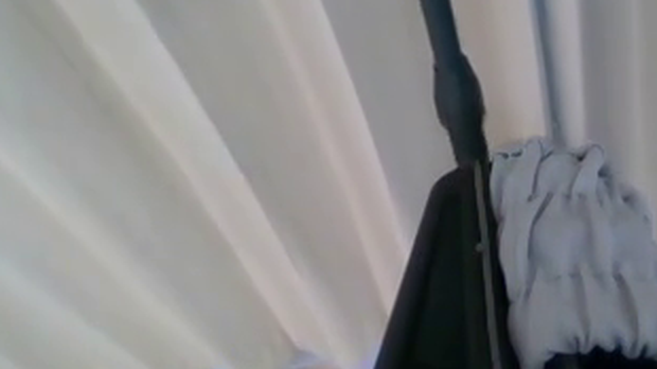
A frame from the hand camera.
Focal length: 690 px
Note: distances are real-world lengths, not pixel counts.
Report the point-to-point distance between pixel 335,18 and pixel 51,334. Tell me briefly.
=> Around 760 millimetres, point to point.
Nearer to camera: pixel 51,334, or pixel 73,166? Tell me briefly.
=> Looks like pixel 73,166.
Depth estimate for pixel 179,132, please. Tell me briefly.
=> 815 millimetres from the camera.
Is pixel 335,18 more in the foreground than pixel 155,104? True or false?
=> true
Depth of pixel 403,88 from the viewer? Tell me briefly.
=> Roughly 726 millimetres from the viewpoint.
